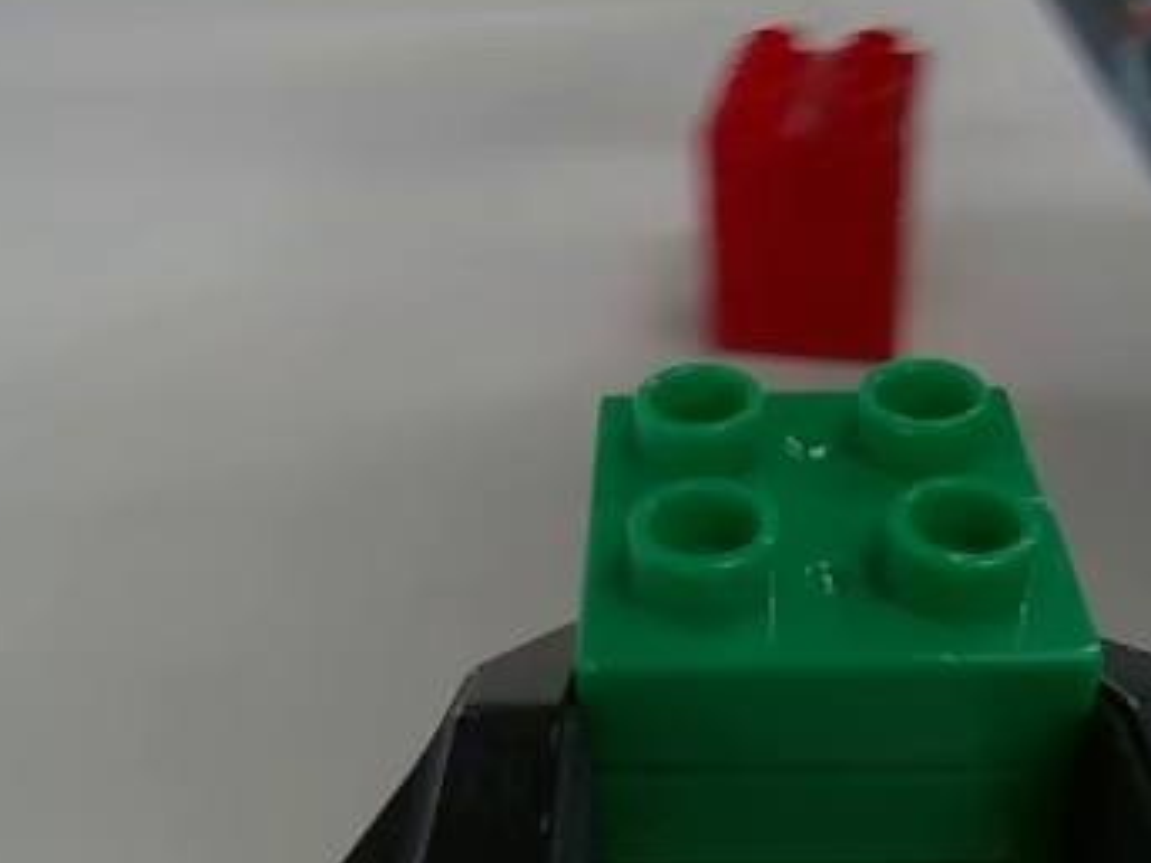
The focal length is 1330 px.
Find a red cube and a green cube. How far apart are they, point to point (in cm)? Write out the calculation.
Red cube: pixel (807, 189), depth ≈ 19.2 cm
Green cube: pixel (833, 629), depth ≈ 8.1 cm
Gap in the image plane ≈ 6.2 cm
Depth gap = 19.2 - 8.1 = 11.1 cm
Total distance = √(gap in the image plane² + depth gap²) = √(6.2² + 11.1²) = 12.7 cm
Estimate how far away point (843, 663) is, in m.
0.079
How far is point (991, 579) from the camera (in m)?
0.079
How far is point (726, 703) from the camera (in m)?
0.081
